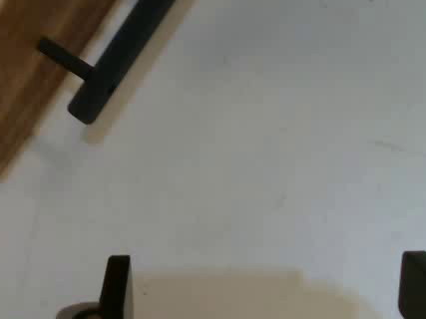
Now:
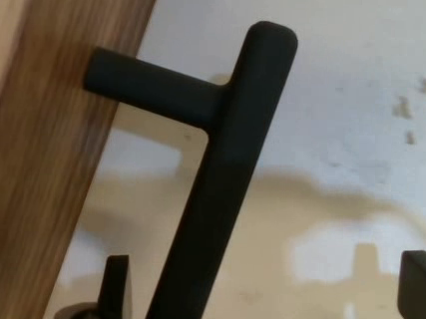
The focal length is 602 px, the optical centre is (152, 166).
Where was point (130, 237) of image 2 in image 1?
[199, 27]
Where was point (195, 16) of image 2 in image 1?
out of view
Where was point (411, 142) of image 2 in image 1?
out of view
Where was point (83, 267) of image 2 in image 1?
[169, 39]
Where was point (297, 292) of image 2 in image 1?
[285, 70]
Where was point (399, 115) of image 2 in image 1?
out of view
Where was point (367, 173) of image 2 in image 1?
[341, 12]
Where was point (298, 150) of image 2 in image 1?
out of view
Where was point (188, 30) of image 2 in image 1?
out of view
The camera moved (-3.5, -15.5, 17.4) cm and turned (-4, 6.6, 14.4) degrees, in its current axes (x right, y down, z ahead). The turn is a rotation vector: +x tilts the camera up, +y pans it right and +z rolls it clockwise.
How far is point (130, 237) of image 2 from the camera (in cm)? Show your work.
Same point in image 1: (199, 27)
Lens distortion: small
Without the rotation = (199, 27) rotated by (4, -6.6, -14.4) degrees = (88, -17)
Disparity in y = -17 - 237 = -254 px
Pixels from centre = -17 - 166 = -183 px
Depth = (focal length * move down - pixels from centre * move ahead) / disparity = (602 * (-15.5) - (-183) * 17.4) / (-254) = (-9331 - (-3184.2)) / (-254) = -6146.8 / (-254) = 24.2 cm
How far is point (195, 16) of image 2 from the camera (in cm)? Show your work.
Same point in image 1: out of view, so can't triangulate
Depth ~ 24.2 cm
